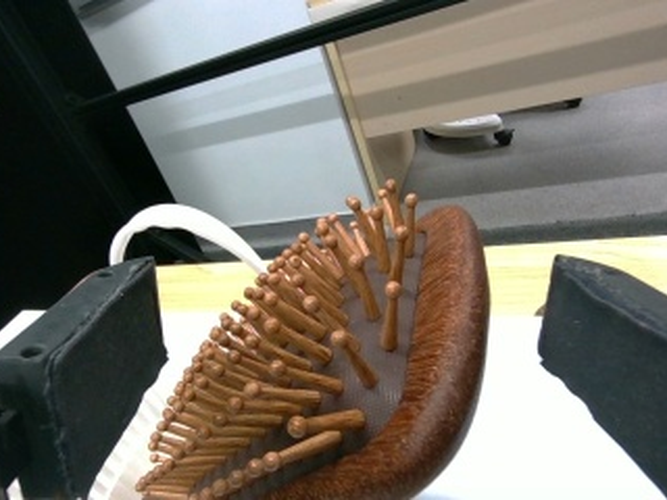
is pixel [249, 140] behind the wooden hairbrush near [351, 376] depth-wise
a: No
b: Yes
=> b: Yes
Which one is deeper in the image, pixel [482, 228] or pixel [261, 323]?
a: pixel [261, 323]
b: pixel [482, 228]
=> b: pixel [482, 228]
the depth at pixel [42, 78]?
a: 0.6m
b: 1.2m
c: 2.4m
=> b: 1.2m
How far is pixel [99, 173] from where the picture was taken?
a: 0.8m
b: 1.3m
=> b: 1.3m
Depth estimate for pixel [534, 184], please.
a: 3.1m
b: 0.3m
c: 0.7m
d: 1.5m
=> d: 1.5m
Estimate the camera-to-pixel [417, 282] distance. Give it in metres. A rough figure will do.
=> 0.1m.
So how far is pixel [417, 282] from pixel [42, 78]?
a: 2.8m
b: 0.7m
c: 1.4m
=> c: 1.4m
